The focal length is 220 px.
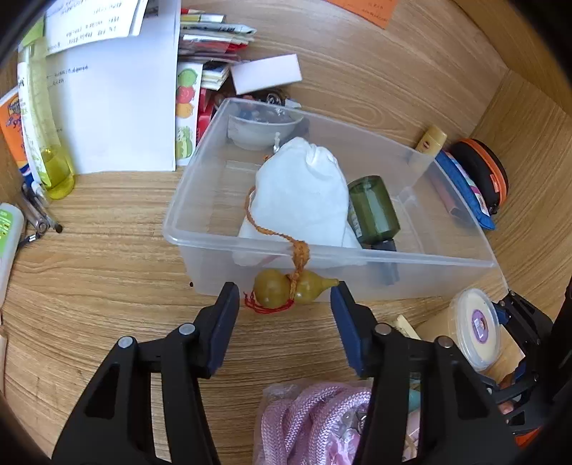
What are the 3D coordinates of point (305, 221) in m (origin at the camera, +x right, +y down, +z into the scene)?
(0.013, -0.007, 0.145)

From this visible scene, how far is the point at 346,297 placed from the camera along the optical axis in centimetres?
9.6

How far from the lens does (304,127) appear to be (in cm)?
20.4

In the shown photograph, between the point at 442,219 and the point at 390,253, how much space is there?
0.559ft

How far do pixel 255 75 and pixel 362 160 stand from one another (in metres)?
0.154

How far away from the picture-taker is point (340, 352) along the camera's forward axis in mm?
138

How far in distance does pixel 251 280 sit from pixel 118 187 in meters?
0.172

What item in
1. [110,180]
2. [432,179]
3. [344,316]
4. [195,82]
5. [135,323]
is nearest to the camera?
[344,316]

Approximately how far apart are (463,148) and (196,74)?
46.9 cm

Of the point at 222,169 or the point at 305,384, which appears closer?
the point at 305,384

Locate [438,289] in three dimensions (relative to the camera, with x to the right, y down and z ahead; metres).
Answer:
(0.142, 0.054, 0.164)

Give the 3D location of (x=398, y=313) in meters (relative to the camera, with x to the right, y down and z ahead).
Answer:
(0.101, 0.074, 0.170)

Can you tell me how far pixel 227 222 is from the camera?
18.1cm

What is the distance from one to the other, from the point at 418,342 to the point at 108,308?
181 mm

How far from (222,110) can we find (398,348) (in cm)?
19.3

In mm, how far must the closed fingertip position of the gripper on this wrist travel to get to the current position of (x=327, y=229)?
51

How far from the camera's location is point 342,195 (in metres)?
0.164

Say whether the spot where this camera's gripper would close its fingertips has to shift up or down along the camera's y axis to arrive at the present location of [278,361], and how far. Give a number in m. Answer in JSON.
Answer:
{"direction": "down", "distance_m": 0.050}

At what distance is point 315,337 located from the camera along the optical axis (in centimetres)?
14.2

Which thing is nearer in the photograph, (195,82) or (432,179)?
(195,82)

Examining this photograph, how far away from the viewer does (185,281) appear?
14.1cm

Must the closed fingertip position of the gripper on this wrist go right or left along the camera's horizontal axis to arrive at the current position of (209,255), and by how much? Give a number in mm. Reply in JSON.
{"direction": "left", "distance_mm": 34}

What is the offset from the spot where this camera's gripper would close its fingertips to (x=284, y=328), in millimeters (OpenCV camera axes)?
(-1, 32, 10)

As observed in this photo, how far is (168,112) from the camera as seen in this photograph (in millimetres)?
154

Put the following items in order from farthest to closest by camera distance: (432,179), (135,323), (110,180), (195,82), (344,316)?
(432,179) > (110,180) > (195,82) > (135,323) > (344,316)

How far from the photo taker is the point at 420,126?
0.332m

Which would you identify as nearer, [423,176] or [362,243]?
[362,243]
